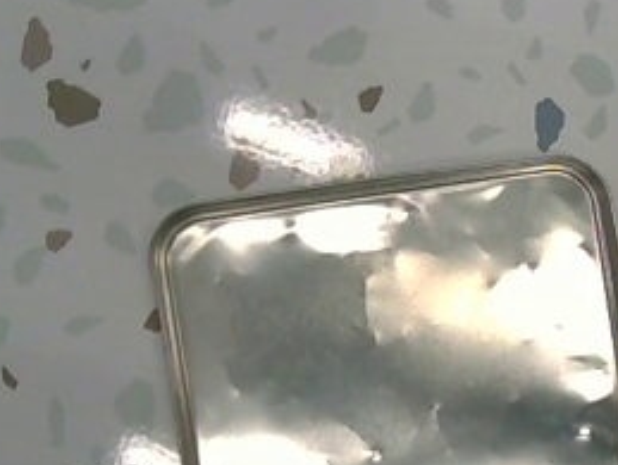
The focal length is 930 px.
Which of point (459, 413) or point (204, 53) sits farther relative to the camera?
point (204, 53)

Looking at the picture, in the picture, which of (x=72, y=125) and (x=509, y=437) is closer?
(x=509, y=437)

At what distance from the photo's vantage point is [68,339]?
1.279 feet

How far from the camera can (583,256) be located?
373mm

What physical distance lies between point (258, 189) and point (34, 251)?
0.092 meters

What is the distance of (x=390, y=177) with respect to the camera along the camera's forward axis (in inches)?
15.10

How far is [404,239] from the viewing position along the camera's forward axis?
381mm

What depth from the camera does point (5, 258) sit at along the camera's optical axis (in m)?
0.395

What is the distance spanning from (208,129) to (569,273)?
157 millimetres

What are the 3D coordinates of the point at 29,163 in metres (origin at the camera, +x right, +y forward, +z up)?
(-0.108, 0.398, 0.026)

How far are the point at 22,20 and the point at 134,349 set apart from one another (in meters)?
0.138

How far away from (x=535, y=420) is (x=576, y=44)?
15.7 cm

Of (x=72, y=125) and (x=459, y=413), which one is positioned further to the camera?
(x=72, y=125)

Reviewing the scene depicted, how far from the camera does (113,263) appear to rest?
0.391 m

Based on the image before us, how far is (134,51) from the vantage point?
39.8 centimetres

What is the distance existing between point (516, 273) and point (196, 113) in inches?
5.67

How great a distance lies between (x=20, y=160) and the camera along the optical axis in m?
0.398

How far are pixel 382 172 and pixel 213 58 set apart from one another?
0.268 ft

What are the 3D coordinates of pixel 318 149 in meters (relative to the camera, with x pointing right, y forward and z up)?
(0.005, 0.388, 0.033)

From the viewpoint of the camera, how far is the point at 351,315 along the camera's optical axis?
380mm

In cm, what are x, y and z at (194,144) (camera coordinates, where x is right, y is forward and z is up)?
(-4.4, 39.3, 3.4)
